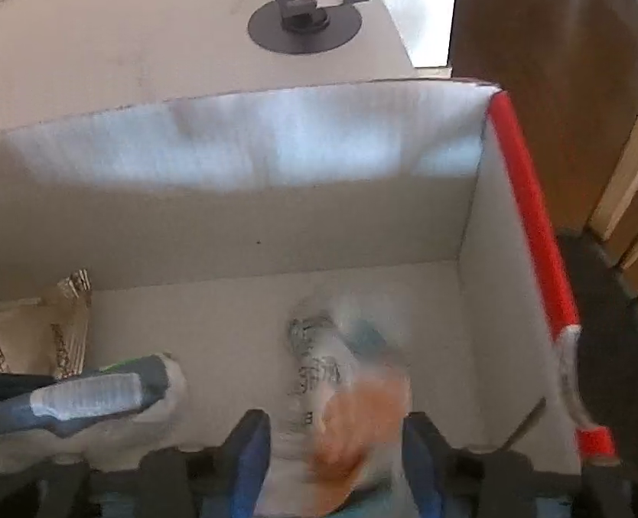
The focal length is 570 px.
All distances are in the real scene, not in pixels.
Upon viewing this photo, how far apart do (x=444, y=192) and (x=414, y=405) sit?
0.292 ft

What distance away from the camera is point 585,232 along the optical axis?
0.655 meters

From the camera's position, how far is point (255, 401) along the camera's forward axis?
23.7 centimetres

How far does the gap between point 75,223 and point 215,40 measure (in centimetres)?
21.5

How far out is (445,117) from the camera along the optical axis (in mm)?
194

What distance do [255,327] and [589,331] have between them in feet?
1.494

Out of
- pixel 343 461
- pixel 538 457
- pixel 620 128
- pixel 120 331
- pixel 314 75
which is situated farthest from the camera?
pixel 620 128

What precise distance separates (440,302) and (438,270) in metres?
0.017

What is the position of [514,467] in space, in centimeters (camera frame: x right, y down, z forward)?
(3.3, 3.5, 8.8)

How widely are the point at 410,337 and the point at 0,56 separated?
408 mm

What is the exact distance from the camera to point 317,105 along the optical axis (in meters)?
0.190

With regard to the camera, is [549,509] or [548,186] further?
[548,186]

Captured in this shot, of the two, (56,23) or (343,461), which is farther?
(56,23)

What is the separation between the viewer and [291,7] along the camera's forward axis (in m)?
0.324

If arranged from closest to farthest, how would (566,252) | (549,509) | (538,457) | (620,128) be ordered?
1. (549,509)
2. (538,457)
3. (566,252)
4. (620,128)

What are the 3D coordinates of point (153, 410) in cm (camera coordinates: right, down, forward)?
(-4.7, 4.2, 15.3)

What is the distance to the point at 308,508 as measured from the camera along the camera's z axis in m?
0.191

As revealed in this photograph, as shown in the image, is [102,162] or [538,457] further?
[102,162]

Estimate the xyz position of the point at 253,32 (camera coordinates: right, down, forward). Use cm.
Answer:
(-4.8, -16.3, 38.6)

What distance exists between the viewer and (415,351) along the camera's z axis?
0.245 meters

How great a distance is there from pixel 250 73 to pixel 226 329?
0.613 feet

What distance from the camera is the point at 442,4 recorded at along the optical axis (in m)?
1.219

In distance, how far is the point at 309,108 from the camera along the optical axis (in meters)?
0.190
